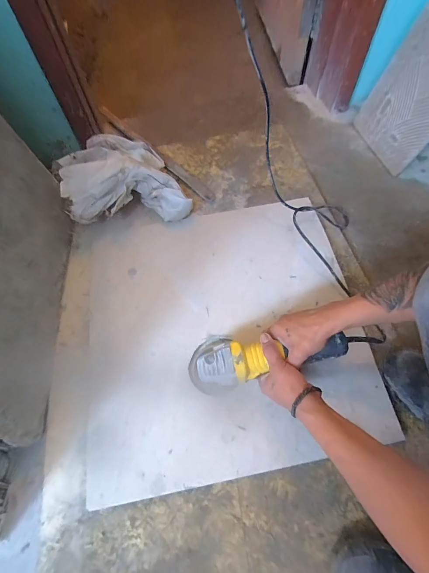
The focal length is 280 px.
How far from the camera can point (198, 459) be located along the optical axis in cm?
49.8

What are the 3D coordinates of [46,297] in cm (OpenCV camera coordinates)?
(-36.3, 2.3, 60.7)

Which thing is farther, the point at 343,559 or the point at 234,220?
the point at 234,220

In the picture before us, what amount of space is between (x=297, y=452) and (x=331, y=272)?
369 mm

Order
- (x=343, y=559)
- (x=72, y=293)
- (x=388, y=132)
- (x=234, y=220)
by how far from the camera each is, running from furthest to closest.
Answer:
1. (x=388, y=132)
2. (x=234, y=220)
3. (x=72, y=293)
4. (x=343, y=559)

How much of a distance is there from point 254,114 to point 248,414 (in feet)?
3.393

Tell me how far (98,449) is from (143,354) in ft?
0.612

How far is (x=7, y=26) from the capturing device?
595mm

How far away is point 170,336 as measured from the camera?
618mm

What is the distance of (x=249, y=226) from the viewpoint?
0.734 m

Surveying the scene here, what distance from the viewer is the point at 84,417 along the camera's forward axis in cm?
53.7

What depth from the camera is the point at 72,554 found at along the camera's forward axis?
0.447 m

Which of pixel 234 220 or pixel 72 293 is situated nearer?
pixel 72 293

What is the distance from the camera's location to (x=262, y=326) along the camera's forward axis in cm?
60.6

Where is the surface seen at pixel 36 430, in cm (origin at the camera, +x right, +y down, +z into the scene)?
(-33.2, 26.9, 52.7)

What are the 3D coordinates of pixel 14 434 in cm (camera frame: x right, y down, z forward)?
(-33.9, 25.0, 47.7)

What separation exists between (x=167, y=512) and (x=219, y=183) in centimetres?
76.0

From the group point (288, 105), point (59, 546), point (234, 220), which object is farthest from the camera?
point (288, 105)

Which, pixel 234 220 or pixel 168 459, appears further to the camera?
pixel 234 220

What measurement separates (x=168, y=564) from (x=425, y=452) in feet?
1.522

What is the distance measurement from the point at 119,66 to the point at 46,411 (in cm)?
145.9

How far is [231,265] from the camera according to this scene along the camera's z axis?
0.677 m

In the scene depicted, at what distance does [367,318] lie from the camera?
0.425 m
